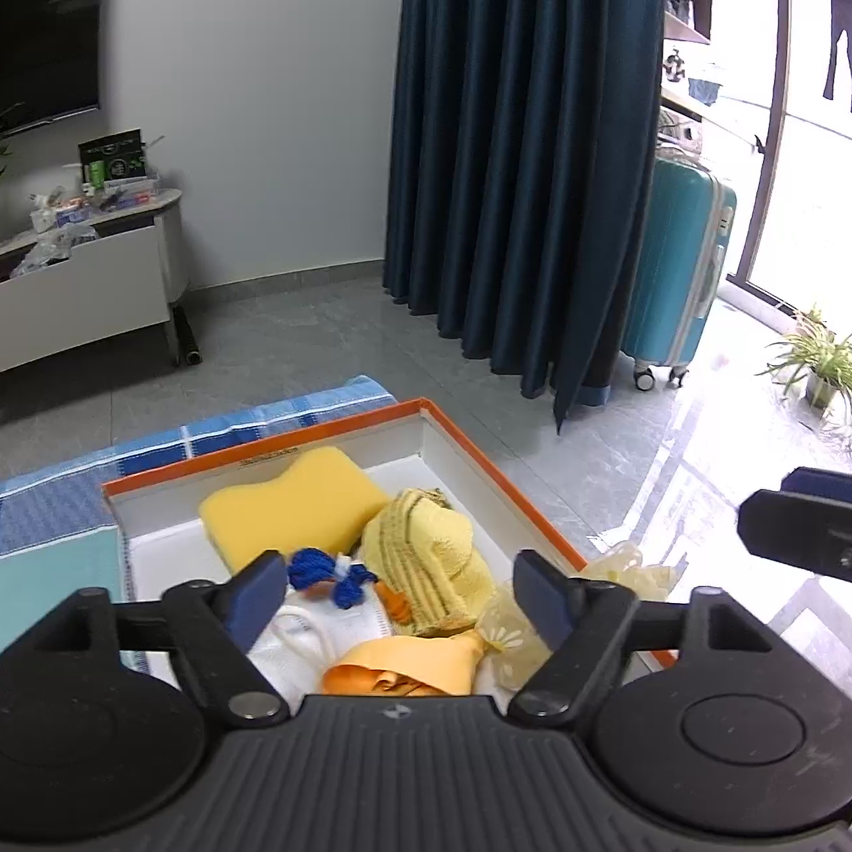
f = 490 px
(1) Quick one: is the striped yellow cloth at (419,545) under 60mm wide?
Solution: yes
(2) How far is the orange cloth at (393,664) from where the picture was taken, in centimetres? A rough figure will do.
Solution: 18cm
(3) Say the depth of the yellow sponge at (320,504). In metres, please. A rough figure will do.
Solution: 0.28m
